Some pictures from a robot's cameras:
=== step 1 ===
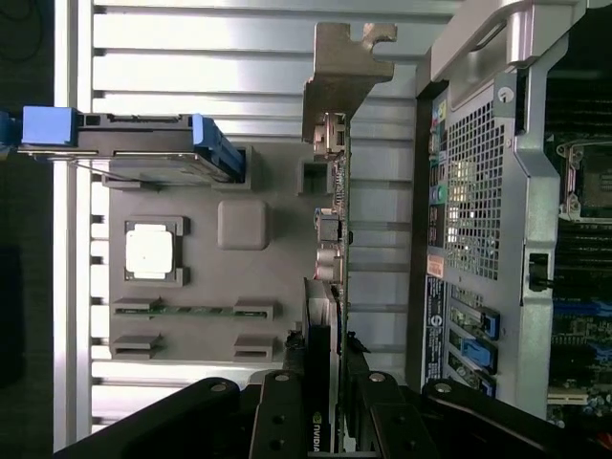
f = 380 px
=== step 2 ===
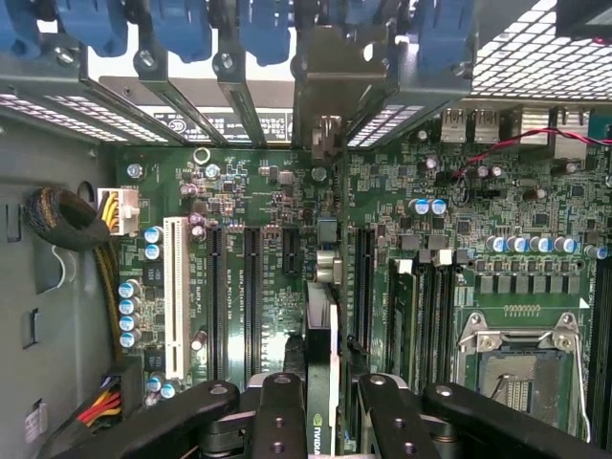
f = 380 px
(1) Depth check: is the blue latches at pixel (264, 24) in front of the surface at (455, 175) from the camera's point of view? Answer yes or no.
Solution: yes
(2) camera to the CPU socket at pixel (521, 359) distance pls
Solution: 21.9 centimetres
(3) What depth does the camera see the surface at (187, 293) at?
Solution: 20.4 centimetres
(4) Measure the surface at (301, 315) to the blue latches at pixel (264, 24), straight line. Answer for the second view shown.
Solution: 15.8 centimetres
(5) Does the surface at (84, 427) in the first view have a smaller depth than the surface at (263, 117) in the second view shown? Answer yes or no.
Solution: no
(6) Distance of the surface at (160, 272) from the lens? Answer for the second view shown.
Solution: 20.4 centimetres
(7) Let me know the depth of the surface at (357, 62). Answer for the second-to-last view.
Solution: 11.0 centimetres
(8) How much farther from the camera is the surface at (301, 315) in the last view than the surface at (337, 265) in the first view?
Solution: 6.4 centimetres
